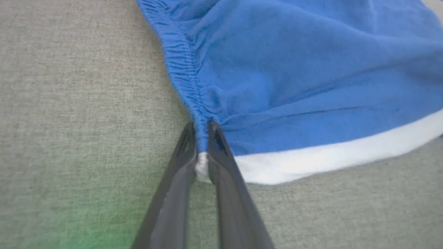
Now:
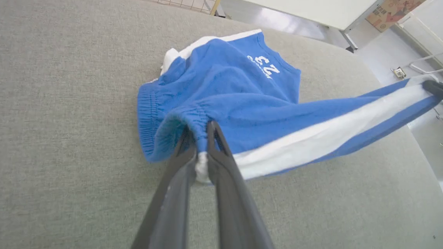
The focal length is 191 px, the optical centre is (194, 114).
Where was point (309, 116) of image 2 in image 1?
moved
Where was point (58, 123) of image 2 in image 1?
[118, 63]
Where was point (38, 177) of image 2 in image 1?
[86, 144]
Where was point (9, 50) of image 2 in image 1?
out of view
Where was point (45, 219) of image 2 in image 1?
[97, 220]
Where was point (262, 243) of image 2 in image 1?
on the gripper
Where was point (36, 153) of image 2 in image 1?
[85, 106]
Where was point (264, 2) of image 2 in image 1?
out of view
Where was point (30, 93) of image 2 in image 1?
[78, 21]
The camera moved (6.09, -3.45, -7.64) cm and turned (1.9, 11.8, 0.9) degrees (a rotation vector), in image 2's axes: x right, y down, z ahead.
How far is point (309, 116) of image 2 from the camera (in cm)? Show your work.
Match in image 1: it moved, so can't triangulate
Estimated depth ≈ 13.7 cm
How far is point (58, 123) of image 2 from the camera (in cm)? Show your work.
Match in image 1: (118, 63)
Lens distortion: small
Without the rotation = (118, 63) rotated by (-1.9, -11.8, -0.9) degrees = (68, 66)
Disparity in y = 66 − 123 = -57 px
Pixels from centre = 66 − 114 = -48 px
Depth = (focal length × move down − pixels from centre × move ahead) / disparity = (191 × (-3.45) − (-48) × (-7.64)) / (-57) = (-658.95 − 366.72) / (-57) = -1025.67 / (-57) = 18.0 cm
